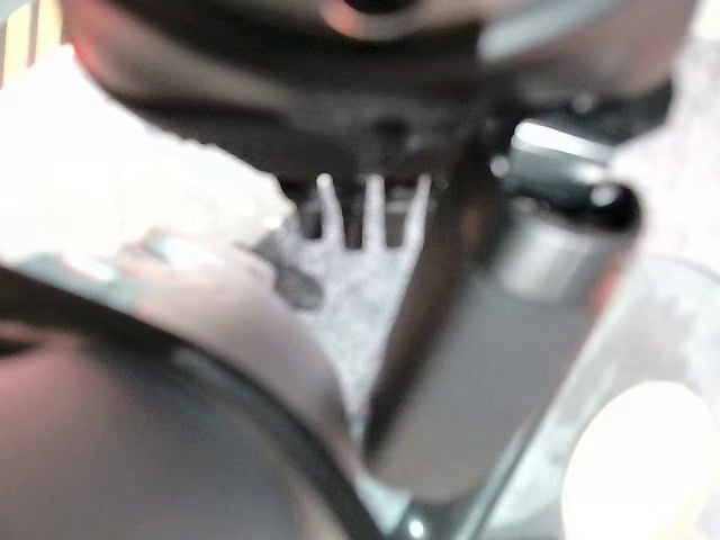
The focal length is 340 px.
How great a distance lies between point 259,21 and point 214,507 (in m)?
0.083

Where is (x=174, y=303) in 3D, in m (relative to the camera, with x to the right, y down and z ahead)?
(-0.040, 0.004, 0.067)

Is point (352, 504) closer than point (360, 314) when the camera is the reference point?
Yes

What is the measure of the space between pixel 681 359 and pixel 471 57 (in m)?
0.480

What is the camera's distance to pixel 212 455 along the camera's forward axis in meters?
0.085

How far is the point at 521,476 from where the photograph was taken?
1.096 feet

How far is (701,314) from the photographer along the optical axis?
1.236 ft

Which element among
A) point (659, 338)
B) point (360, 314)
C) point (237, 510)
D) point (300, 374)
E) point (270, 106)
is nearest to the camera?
point (270, 106)

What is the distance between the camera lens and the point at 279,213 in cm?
55.2

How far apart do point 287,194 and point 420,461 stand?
104mm

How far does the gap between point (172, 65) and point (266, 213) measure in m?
0.532

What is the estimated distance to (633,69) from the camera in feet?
0.134

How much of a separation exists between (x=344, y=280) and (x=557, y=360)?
527 mm

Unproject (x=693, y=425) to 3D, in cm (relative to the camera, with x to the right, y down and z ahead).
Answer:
(35.2, 15.8, 37.5)

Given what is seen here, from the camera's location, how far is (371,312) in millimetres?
594

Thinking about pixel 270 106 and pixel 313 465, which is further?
pixel 313 465

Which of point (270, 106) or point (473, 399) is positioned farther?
point (473, 399)

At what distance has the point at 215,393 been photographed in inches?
3.60

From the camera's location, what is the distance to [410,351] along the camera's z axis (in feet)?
0.246

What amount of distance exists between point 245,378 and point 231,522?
2.9cm

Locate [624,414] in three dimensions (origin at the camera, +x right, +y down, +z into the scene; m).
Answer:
(0.248, 0.131, 0.341)

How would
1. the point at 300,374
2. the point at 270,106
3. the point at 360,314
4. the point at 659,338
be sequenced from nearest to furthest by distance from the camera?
1. the point at 270,106
2. the point at 300,374
3. the point at 659,338
4. the point at 360,314

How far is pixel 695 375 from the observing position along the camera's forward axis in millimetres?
382
